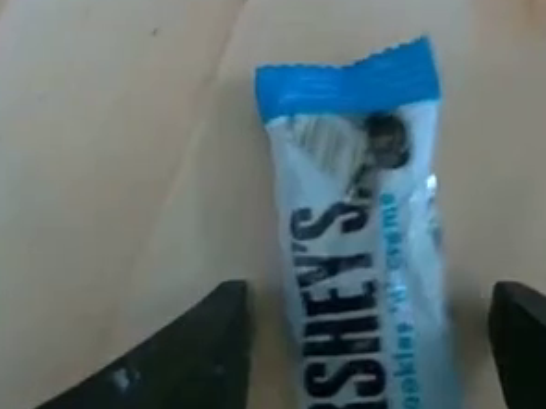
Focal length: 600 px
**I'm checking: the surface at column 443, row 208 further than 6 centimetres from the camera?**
Yep.

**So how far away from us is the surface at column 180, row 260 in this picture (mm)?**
Around 113 millimetres.

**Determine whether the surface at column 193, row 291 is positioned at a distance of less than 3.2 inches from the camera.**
Nope.

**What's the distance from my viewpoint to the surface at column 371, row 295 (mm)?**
I'd say 99 millimetres.

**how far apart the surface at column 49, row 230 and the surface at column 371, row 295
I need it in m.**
Around 0.061 metres, point to point.

